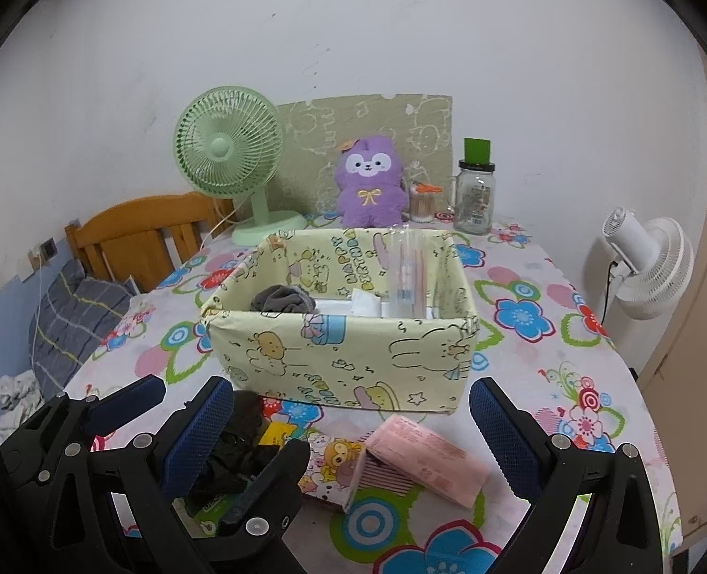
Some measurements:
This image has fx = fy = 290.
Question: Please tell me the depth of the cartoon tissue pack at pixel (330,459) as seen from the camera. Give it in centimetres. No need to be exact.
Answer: About 16 cm from the camera.

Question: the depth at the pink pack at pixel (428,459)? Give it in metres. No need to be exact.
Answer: About 0.17 m from the camera.

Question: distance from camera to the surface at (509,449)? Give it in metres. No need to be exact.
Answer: Somewhere near 0.07 m.

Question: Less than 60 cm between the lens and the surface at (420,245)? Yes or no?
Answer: Yes.

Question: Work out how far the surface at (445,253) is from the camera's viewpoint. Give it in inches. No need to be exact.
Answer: It's about 10 in away.

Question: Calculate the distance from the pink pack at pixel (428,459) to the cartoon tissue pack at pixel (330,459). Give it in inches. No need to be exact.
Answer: Roughly 3 in in a straight line.

